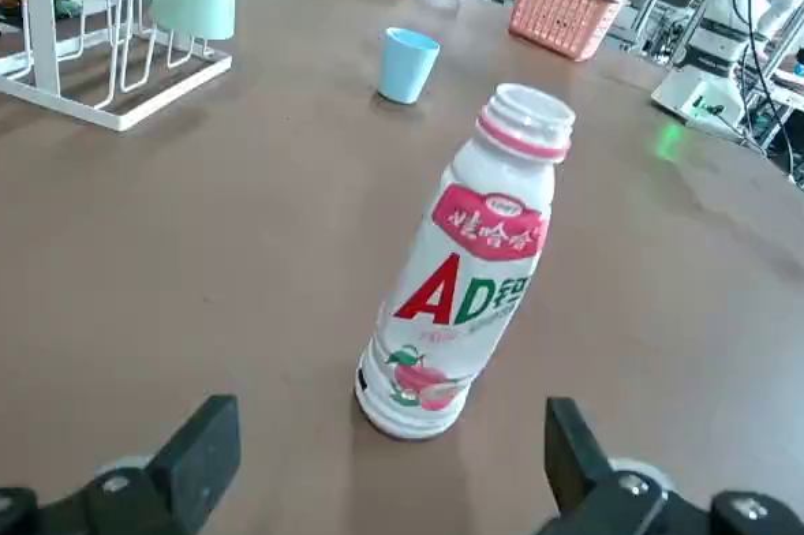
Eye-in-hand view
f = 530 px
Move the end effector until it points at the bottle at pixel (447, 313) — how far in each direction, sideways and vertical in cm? right: 1.7 cm, then up: 0.0 cm
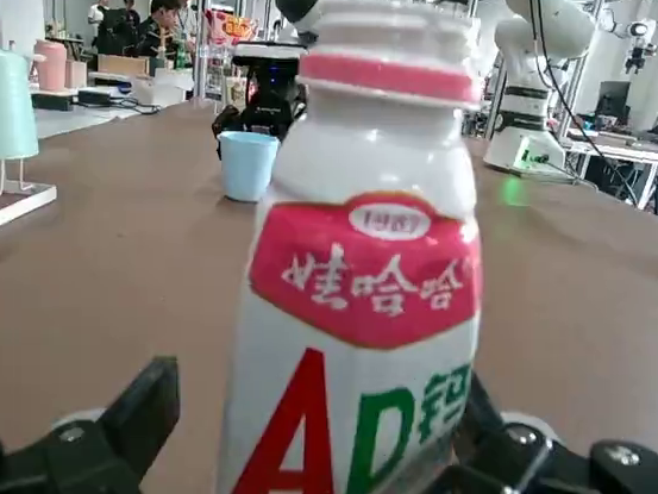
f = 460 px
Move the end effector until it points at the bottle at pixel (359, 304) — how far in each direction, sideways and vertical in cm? right: 1.3 cm, then up: 4.2 cm
